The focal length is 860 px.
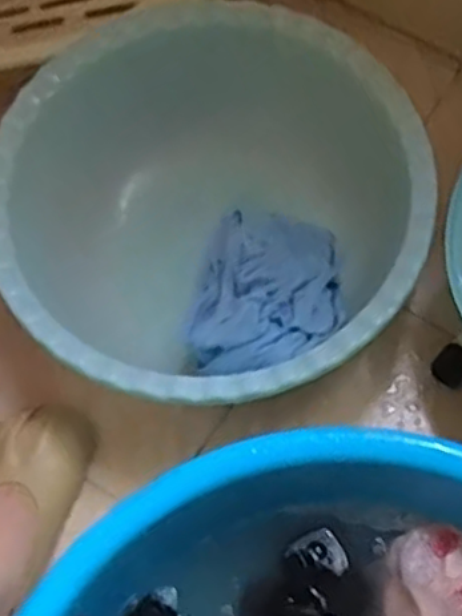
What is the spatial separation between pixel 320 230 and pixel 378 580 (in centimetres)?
35.5

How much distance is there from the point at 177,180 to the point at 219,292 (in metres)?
0.14

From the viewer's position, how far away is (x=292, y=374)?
2.208ft

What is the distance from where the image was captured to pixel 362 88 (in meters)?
0.79

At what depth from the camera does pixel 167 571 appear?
2.118 ft

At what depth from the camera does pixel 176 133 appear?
84.2 cm

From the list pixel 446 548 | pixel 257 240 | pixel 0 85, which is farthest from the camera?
pixel 0 85

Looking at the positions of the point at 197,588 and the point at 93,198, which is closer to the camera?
the point at 197,588

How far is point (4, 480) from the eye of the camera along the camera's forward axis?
2.467 ft

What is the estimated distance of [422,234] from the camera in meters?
0.70

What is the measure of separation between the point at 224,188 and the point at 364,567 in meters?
0.40

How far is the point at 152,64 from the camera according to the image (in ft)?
2.70

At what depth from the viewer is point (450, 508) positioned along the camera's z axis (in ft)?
2.07

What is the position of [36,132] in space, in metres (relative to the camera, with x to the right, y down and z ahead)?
(-0.171, -0.154, 0.812)

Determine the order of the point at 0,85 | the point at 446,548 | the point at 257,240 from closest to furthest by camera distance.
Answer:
the point at 446,548
the point at 257,240
the point at 0,85

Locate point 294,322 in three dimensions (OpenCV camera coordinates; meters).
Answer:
(0.056, 0.013, 0.749)

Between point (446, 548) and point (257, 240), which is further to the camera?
point (257, 240)

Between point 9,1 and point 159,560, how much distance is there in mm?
584

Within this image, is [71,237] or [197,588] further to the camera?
[71,237]

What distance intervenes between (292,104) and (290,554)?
1.377ft

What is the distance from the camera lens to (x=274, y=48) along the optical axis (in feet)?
2.68

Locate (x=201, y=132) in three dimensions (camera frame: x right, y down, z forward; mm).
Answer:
(-26, -163, 842)

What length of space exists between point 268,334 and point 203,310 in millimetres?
72
